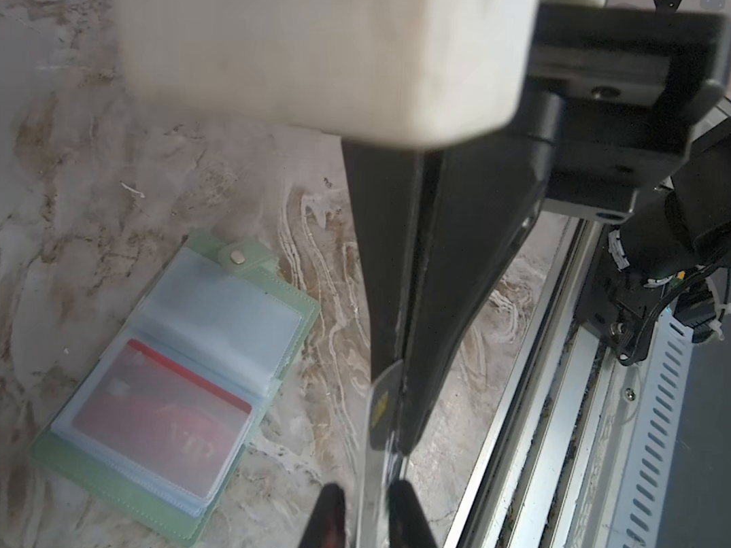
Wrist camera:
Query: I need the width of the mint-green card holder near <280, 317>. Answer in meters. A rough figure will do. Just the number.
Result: 0.10
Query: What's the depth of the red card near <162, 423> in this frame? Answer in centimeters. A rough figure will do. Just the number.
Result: 27
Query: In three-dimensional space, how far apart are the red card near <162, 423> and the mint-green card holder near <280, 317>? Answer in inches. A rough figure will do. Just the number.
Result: 4
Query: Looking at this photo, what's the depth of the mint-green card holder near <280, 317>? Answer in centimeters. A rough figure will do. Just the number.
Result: 32
